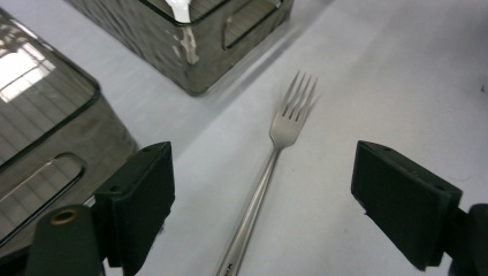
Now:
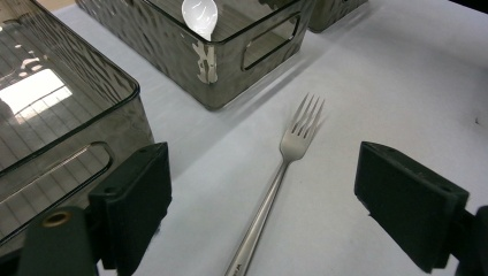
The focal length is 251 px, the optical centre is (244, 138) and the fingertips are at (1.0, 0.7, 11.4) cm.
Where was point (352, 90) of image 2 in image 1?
[348, 61]
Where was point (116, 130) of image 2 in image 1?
[83, 136]
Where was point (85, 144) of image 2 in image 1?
[48, 158]
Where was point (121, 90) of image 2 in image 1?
[82, 89]
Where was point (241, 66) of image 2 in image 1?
[222, 44]
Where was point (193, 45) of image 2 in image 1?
[164, 26]
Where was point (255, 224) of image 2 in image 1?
[246, 219]
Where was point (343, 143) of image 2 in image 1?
[338, 123]
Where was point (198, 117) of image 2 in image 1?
[180, 105]
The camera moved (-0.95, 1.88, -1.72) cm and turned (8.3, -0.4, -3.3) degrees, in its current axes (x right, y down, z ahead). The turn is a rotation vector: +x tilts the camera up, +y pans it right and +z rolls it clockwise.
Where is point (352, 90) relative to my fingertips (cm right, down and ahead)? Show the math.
Match in image 1: (348, 61)
Lens distortion: small
Without the rotation = (348, 61) rotated by (-8.3, 0.4, 3.3) degrees = (350, 105)
Shift in y = 105 - 90 = 15 px
Pixels from centre = 105 - 138 = -33 px
Depth = (focal length * move down - pixels from centre * move ahead) / shift = (251 * 1.88 - (-33) * (-1.72)) / 15 = (471.88 - 56.76) / 15 = 415.12 / 15 = 27.7 cm
Right of the camera ~ 12.1 cm
Down from the camera ~ -5.4 cm
Offset = (right, down, depth) - fingertips = (12.1, -5.4, 27.7) - (1.0, 0.7, 11.4) = (11.1, -6.1, 16.3) cm
Between the fingers? no
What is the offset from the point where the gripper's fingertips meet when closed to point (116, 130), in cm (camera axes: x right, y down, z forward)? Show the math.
Match in image 1: (83, 136)
Lens distortion: small
Without the rotation = (83, 136) rotated by (-8.3, 0.4, 3.3) degrees = (84, 163)
Shift in y = 163 - 130 = 33 px
Pixels from centre = 163 - 138 = 25 px
Depth = (focal length * move down - pixels from centre * move ahead) / shift = (251 * 1.88 - 25 * (-1.72)) / 33 = (471.88 - (-43)) / 33 = 514.88 / 33 = 15.6 cm
Right of the camera = (x - centre x) * depth / focal length = (116 - 244) * 15.6 / 251 = -8.0 cm
Down from the camera = (y - centre y) * depth / focal length = (130 - 138) * 15.6 / 251 = -0.5 cm
Offset = (right, down, depth) - fingertips = (-8.0, -0.5, 15.6) - (1.0, 0.7, 11.4) = (-9.0, -1.2, 4.2) cm
Between the fingers? no
